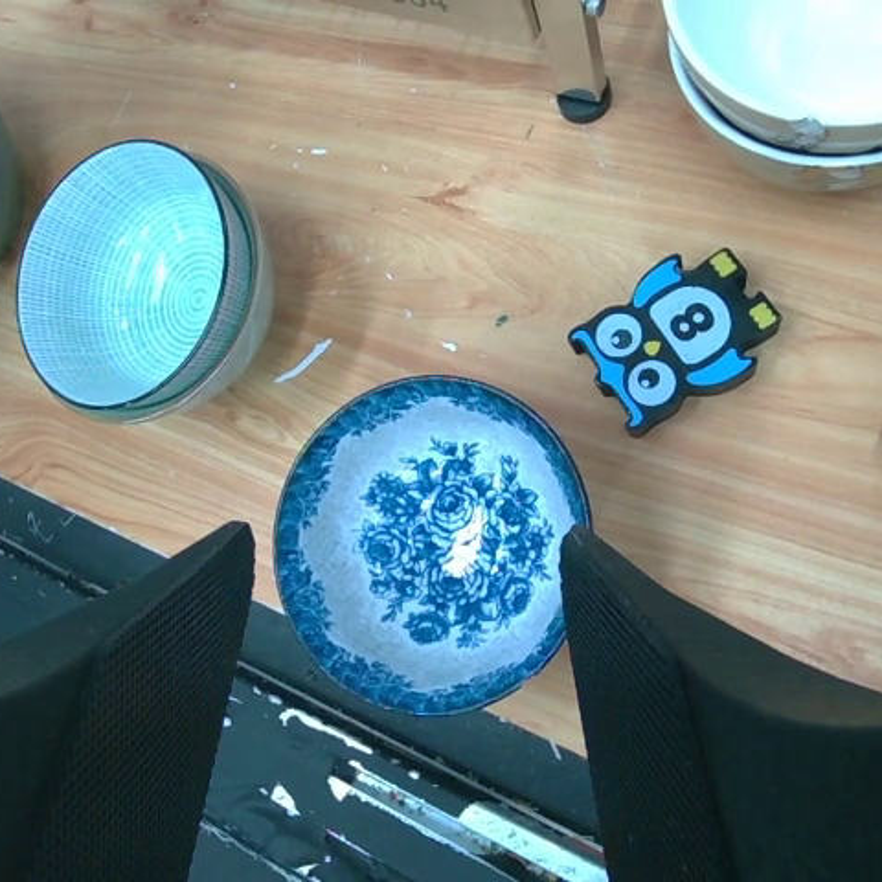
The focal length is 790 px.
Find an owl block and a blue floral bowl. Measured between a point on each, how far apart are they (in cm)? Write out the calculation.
Owl block: pixel (675, 337), depth ≈ 30.0 cm
Blue floral bowl: pixel (432, 541), depth ≈ 32.6 cm
Offset in the image plane ≈ 12.3 cm
Depth offset = 32.6 - 30.0 = 2.6 cm
Straight-line distance = √(offset in the image plane² + depth offset²) = √(12.3² + 2.6²) = 12.6 cm
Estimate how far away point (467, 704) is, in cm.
26.3
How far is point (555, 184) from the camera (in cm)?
34.5
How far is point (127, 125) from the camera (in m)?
0.432
